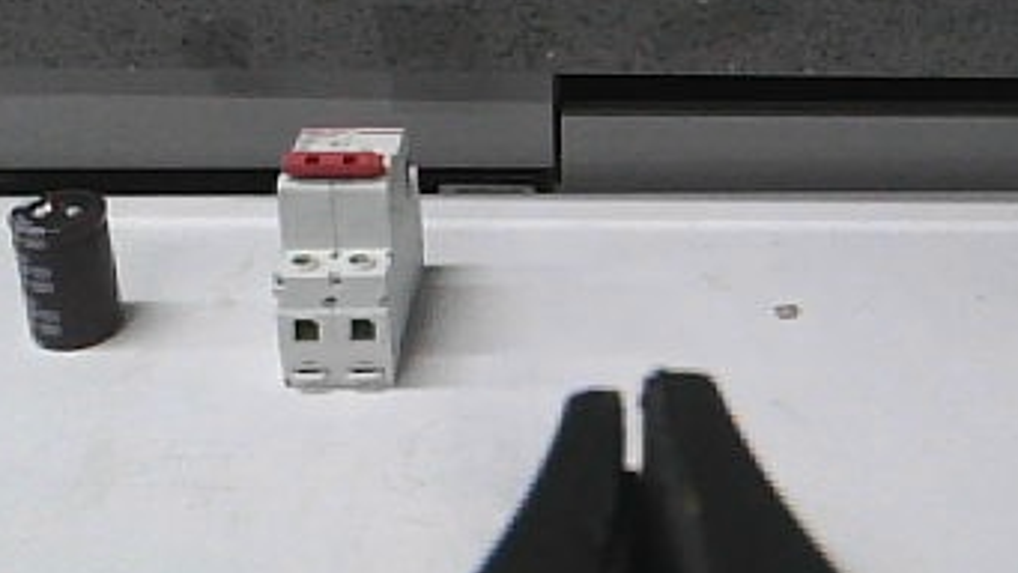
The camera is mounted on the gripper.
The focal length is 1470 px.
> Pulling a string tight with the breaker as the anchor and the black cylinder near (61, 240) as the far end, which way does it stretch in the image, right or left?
left
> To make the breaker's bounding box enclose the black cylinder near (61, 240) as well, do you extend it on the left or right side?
left
